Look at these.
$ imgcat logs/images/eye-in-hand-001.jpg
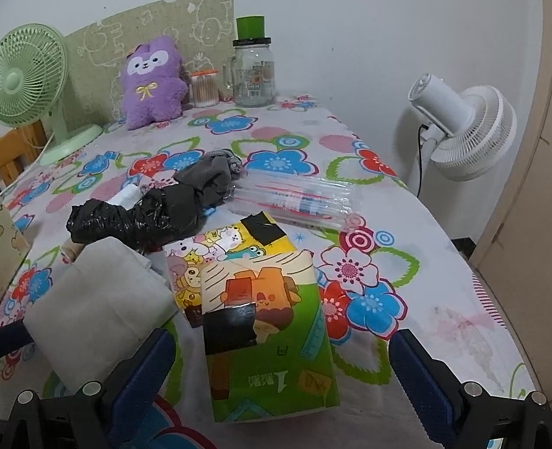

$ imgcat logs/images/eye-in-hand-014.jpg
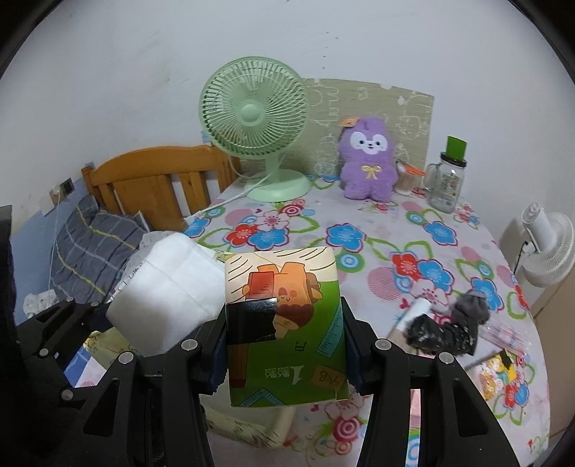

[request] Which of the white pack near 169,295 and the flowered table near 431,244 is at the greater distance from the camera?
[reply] flowered table
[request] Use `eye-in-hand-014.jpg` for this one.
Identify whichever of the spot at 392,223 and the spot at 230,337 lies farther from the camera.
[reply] spot at 392,223
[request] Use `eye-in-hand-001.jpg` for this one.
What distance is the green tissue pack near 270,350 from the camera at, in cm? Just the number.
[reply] 9.9
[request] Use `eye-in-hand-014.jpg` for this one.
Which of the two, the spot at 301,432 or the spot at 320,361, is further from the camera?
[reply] spot at 301,432
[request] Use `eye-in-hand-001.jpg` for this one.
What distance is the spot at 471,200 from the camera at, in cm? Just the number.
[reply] 92.5
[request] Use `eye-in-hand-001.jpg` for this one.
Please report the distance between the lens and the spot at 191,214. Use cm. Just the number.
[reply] 19.5
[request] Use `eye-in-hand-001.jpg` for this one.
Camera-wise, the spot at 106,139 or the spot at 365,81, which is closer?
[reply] spot at 106,139
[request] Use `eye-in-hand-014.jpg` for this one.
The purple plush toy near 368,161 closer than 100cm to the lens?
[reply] yep
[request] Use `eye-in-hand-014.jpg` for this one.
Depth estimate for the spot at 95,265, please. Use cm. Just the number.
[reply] 61.5
